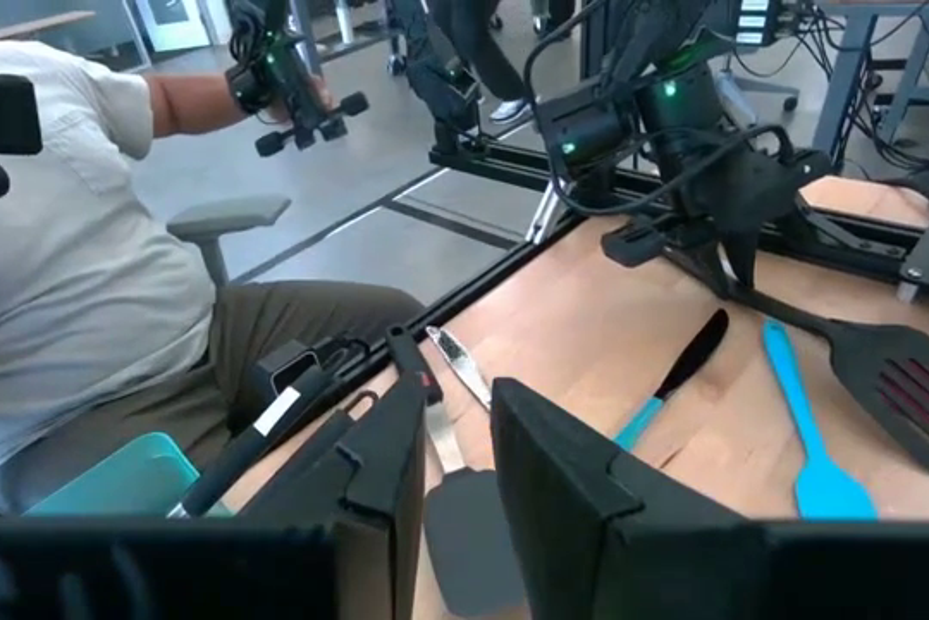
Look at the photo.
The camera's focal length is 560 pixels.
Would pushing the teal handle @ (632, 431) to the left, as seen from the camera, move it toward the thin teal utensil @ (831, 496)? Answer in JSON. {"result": "no"}
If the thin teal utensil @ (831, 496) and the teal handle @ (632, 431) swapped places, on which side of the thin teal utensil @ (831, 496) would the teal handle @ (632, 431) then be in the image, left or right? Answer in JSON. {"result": "right"}
